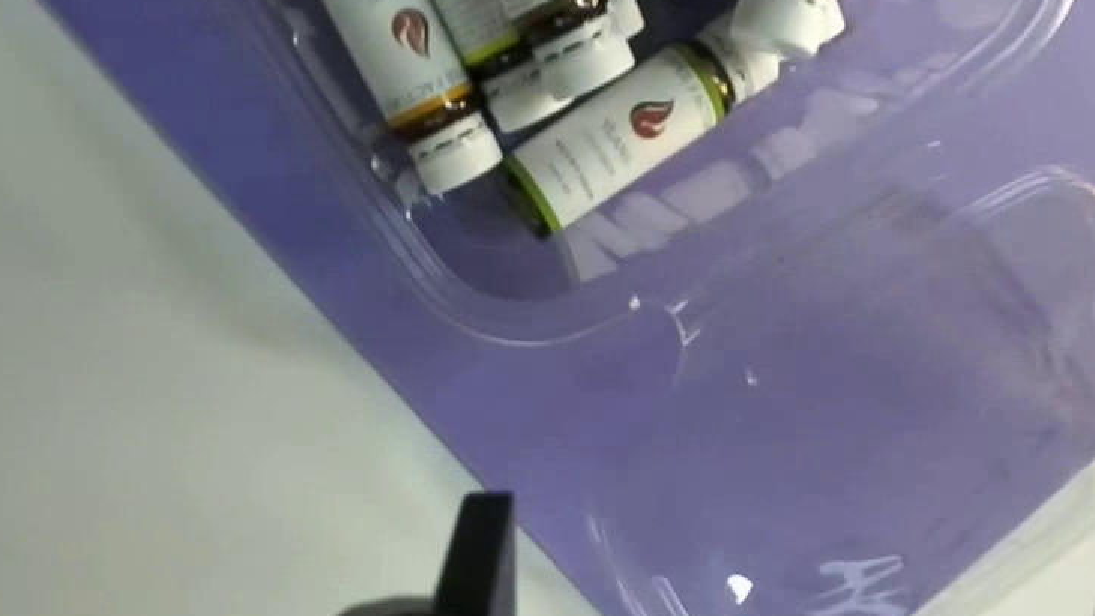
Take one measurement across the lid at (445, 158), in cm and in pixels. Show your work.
Real span: about 2.1 cm
Edges: (417, 173), (492, 135)
Span in pixels = sqrt((492 - 417)^2 + (173 - 135)^2) = 84 px
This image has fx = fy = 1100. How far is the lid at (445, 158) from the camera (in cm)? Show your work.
Depth = focal length * real span / span in pixels = 1100 * 2.1 / 84 = 27.5 cm
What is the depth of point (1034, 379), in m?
0.355
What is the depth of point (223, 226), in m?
0.289
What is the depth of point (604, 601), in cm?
34.2
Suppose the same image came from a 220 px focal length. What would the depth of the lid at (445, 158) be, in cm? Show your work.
Depth = focal length * real span / span in pixels = 220 * 2.1 / 84 = 5.5 cm
